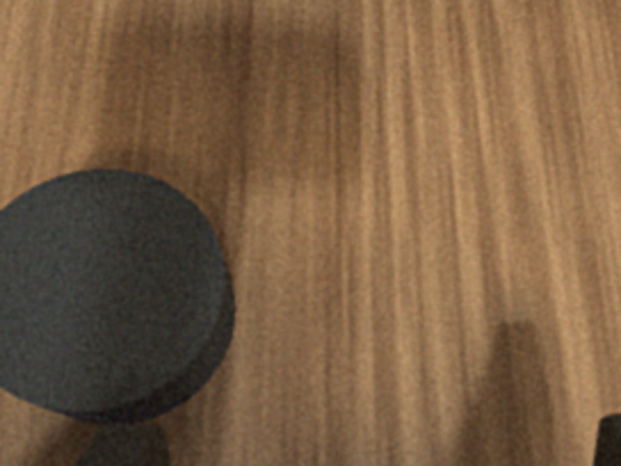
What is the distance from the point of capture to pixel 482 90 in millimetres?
140

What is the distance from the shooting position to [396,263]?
126 millimetres

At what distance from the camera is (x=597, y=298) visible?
0.409ft

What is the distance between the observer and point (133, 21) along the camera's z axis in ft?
0.47

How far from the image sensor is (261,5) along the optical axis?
0.478 ft

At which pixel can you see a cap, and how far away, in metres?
(99, 298), 0.103 metres
